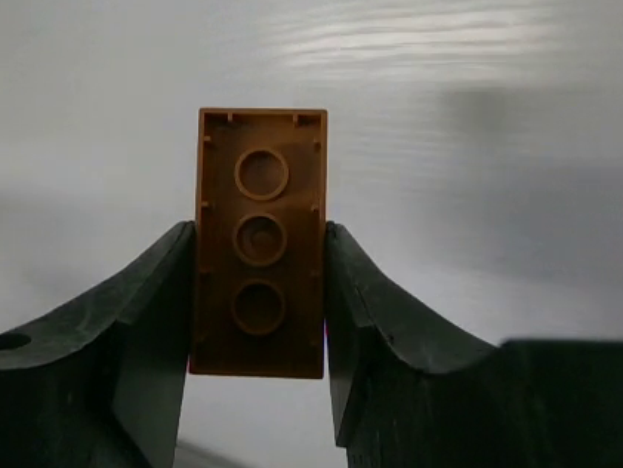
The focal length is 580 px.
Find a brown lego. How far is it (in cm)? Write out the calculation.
Position in the image: (261, 157)
Opposite edges: (255, 376), (265, 109)
Apparent size = sqrt((265 - 255)**2 + (376 - 109)**2) = 267 px
Real size ~ 6.4 cm
Depth = focal length * real size / apparent size = 580 * 6.4 / 267 = 13.9 cm
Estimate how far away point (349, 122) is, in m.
0.231
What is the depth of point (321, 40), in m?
0.229
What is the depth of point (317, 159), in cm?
14.7
